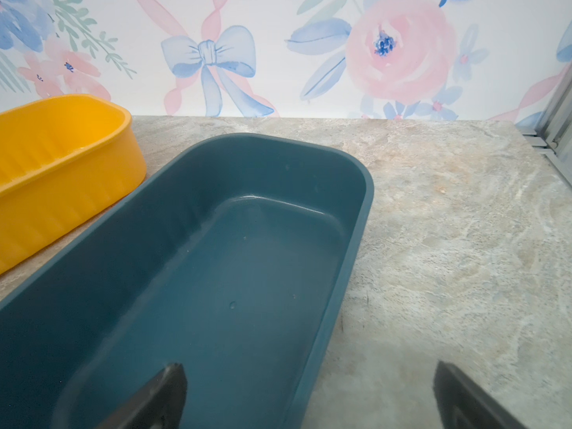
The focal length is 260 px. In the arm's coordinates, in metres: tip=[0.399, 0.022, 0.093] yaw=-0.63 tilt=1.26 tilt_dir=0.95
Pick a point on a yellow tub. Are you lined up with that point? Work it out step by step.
Yellow tub: pixel (38, 200)
Going straight down, the gripper lands at: (308, 389)
Error right in the image ≈ -0.230 m
Error up in the image ≈ 0.146 m
Image right, in the arm's axes = (cos(yaw), sin(yaw)) = (cos(-0.63), sin(-0.63)) = (0.808, -0.589)
Image up, in the arm's axes = (-sin(yaw), cos(yaw)) = (0.589, 0.808)
Move = error right × image right + error up × image up = -0.230 × (0.808, -0.589) + 0.146 × (0.589, 0.808) = (-0.100, 0.253) m
New position = tip + move = (0.399, 0.022) + (-0.100, 0.253) = (0.299, 0.275) m
Length of the move = √((-0.100)² + 0.253²) = 0.272 m
Lined up (within 0.02 m)? 0.272 ≥ 0.02, so no
